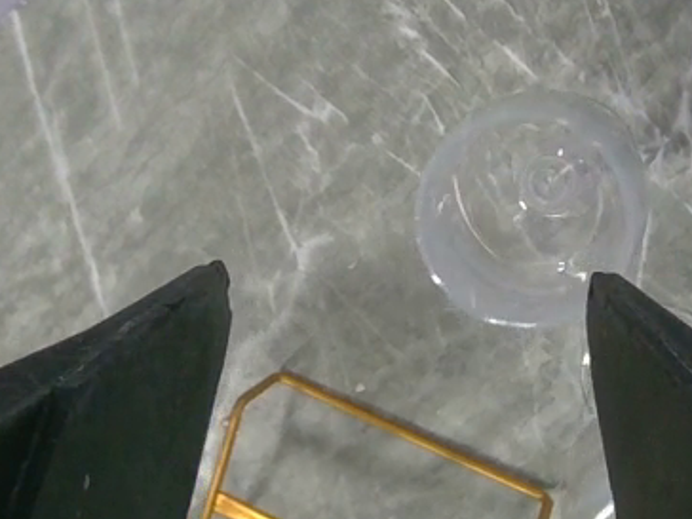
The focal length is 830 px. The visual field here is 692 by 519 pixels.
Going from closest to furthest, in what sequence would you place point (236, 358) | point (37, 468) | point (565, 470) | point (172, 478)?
point (37, 468) < point (172, 478) < point (565, 470) < point (236, 358)

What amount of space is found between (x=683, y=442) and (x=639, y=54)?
0.308 metres

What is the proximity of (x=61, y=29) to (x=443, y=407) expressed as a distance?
0.932 ft

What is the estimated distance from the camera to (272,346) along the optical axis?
0.443 m

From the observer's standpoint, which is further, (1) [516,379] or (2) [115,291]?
(2) [115,291]

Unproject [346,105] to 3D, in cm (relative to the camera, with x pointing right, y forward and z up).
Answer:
(0.1, 40.8, 7.7)

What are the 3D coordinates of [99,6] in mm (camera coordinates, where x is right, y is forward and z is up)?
(-129, 441, 134)

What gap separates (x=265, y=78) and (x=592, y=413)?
0.758 feet

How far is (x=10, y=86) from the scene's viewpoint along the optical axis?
1.532 feet

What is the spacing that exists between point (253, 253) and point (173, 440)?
31.3 cm

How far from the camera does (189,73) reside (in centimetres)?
43.2

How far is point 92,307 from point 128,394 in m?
0.382

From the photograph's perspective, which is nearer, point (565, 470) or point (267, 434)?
point (565, 470)

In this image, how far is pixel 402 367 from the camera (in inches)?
16.62

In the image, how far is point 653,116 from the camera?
0.362 m

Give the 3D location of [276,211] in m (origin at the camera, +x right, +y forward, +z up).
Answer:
(-0.034, 0.429, 0.025)

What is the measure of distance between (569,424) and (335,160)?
17.3cm

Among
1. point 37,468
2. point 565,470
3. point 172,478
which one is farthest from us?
point 565,470

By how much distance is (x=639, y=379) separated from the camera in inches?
4.27

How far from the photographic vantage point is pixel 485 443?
414mm

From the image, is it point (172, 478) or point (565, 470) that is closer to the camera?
point (172, 478)

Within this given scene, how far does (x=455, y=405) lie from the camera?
41.7cm

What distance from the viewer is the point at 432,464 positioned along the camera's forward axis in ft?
1.396
